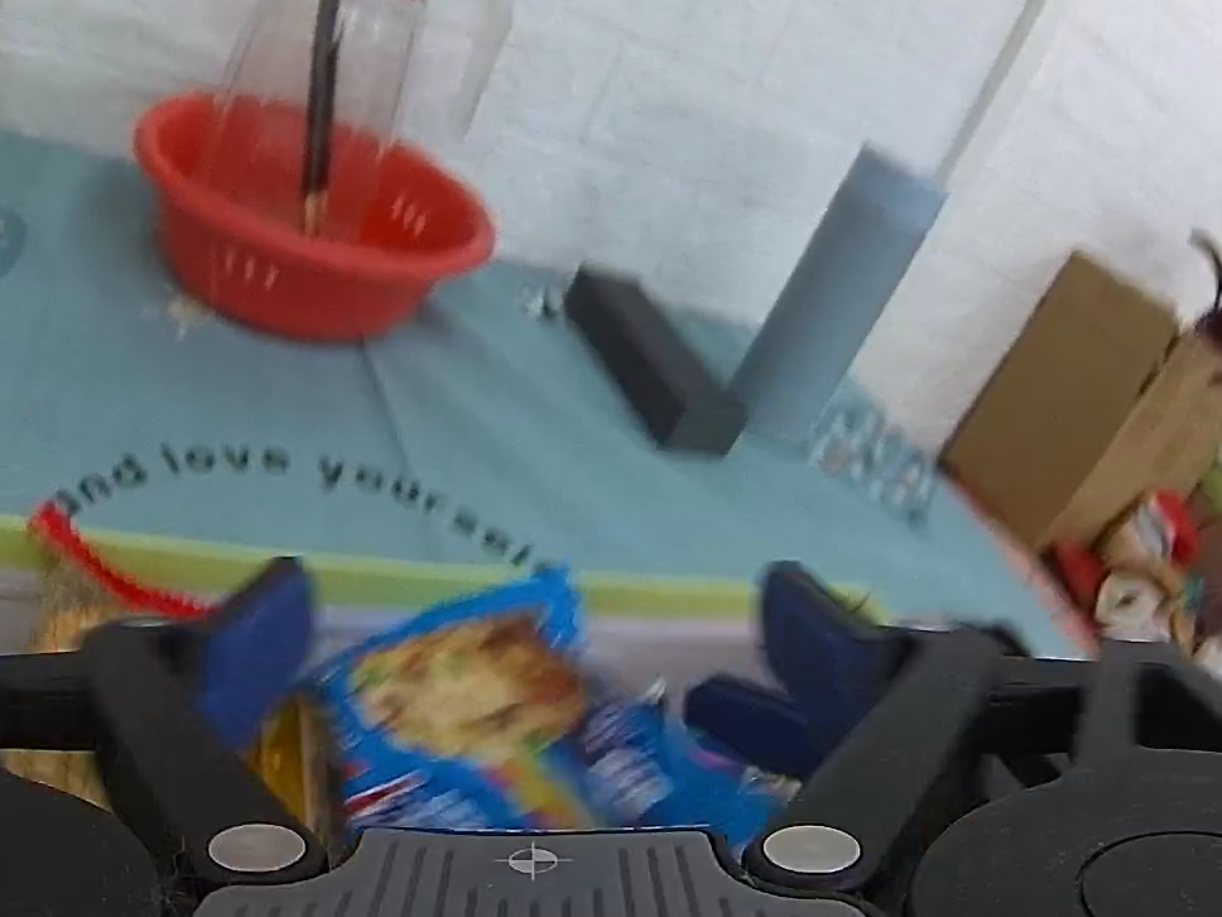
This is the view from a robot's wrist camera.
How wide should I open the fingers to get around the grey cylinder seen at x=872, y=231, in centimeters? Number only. 5.7
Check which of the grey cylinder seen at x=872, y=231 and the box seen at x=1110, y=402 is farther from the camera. box
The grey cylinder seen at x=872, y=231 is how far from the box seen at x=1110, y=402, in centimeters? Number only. 41.3
